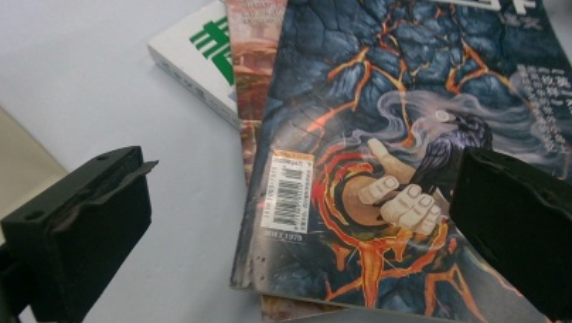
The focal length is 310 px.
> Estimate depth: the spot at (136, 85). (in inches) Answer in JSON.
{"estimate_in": 8.1}
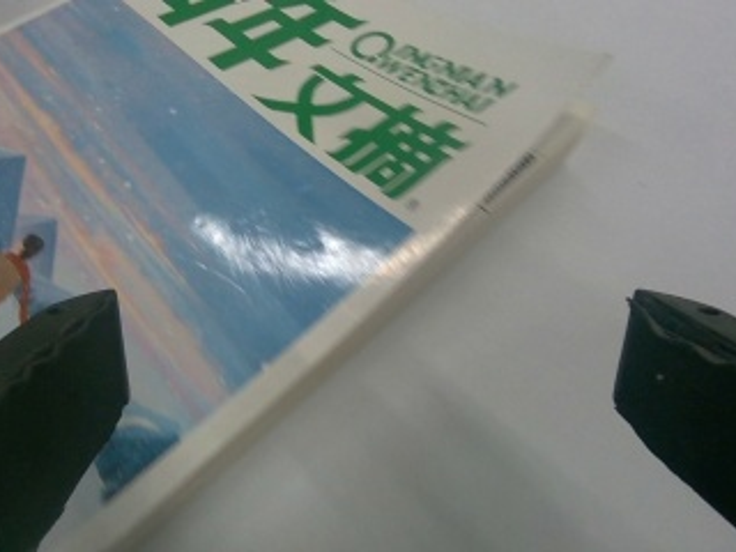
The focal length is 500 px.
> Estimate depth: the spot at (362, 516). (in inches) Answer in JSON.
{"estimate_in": 4.8}
